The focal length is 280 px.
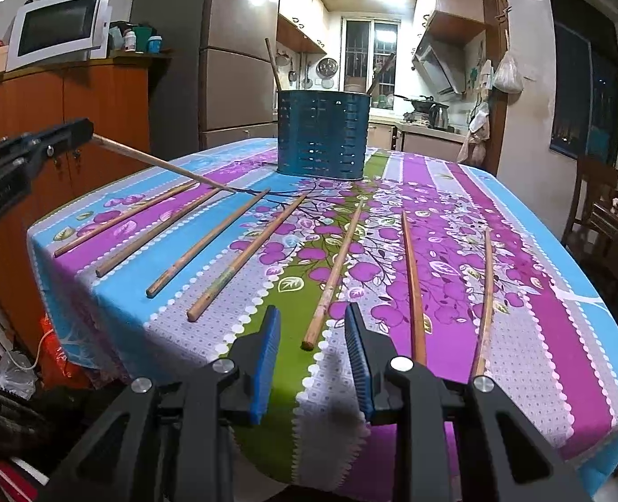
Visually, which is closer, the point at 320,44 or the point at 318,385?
the point at 318,385

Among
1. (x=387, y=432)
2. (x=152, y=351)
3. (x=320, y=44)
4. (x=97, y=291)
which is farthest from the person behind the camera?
(x=320, y=44)

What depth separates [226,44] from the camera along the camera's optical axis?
870 mm

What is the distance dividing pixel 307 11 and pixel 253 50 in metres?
1.762

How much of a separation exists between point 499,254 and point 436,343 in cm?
16.4

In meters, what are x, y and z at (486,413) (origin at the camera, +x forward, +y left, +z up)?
(0.053, -0.048, -0.044)

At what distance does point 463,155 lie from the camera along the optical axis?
1432 millimetres

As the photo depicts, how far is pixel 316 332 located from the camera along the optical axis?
0.481ft

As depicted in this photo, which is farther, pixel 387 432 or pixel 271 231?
pixel 271 231

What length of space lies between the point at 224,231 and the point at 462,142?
1.793 m

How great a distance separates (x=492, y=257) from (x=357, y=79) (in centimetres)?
378.5

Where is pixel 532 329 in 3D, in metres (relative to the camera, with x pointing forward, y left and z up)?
(0.143, -0.161, -0.058)

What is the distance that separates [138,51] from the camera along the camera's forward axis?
2.309ft

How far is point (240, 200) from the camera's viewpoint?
33.3cm

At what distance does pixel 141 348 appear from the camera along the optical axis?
0.149 metres

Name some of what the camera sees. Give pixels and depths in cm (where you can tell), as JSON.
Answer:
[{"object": "orange wooden cabinet", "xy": [52, 104]}, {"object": "kettle", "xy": [439, 116], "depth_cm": 179.1}, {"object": "grey refrigerator", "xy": [186, 55], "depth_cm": 83.1}, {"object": "white microwave", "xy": [60, 28]}]

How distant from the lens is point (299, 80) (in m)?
3.164

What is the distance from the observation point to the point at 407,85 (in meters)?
2.966
